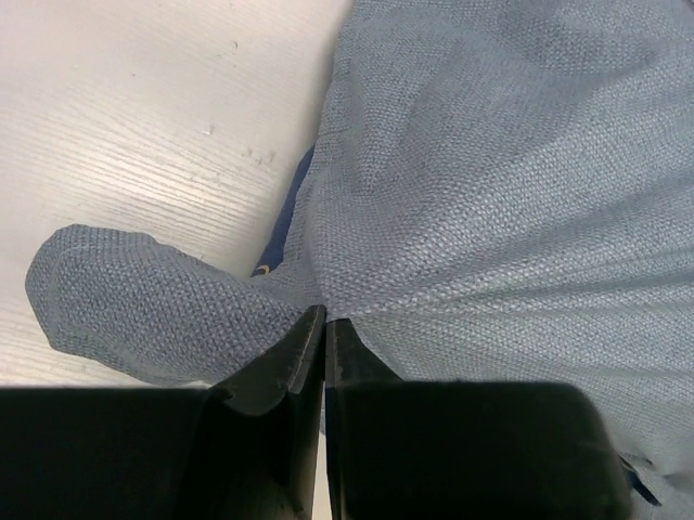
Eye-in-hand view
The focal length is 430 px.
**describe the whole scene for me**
A black two-fingered gripper at the bottom of the view is at a crumpled grey-blue fabric, which looks pinched between its tips. The fabric spreads to the right with a fold sticking out on the left, and a bit of dark blue shows along its edge. Underneath is a pale surface with visible grain and a few small marks.

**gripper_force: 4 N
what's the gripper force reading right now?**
The gripper force reads 4 N.

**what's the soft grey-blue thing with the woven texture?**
It's a piece of fabric, possibly a garment or a cloth cover.

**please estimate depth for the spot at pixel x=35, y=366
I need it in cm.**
25.4

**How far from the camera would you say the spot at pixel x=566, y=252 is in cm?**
15.7

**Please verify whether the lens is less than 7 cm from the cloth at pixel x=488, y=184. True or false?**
false

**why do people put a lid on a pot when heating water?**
The lid traps heat and steam, so the water boils faster and uses less energy.

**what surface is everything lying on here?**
A pale, wood-grain surface

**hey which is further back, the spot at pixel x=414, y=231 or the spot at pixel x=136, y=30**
spot at pixel x=136, y=30

